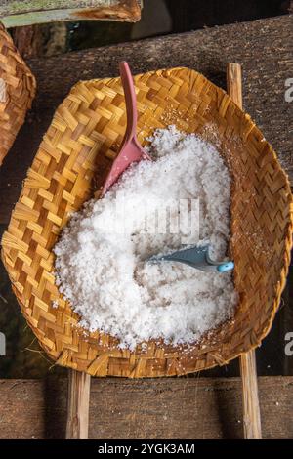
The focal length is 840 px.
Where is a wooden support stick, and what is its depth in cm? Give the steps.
Location: (250, 355)
Edges: (230, 62), (253, 438)
Apparent span = √((253 - 230)² + (438 - 62)²) = 377 px
Actual span ≈ 53.5 cm
Distance from the camera = focal length × actual span / apparent span = 840 × 53.5 / 377 = 119.2 cm
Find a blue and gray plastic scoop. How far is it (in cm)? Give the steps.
Location: (195, 259)
Edges: (150, 257), (233, 264)
Apparent span = √((233 - 150)² + (264 - 257)²) = 83 px
Actual span ≈ 11.2 cm
Distance from the camera = focal length × actual span / apparent span = 840 × 11.2 / 83 = 113.3 cm
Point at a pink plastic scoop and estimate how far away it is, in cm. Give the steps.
Location: (130, 134)
Edges: (103, 195), (127, 63)
Apparent span = √((127 - 103)² + (195 - 63)²) = 134 px
Actual span ≈ 19.3 cm
Distance from the camera = focal length × actual span / apparent span = 840 × 19.3 / 134 = 121.0 cm
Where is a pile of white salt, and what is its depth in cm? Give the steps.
Location: (144, 233)
Edges: (114, 335), (198, 138)
Apparent span = √((198 - 114)² + (335 - 138)²) = 214 px
Actual span ≈ 30.4 cm
Distance from the camera = focal length × actual span / apparent span = 840 × 30.4 / 214 = 119.3 cm
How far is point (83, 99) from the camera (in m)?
1.234
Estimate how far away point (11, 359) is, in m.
1.445
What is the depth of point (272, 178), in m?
1.160
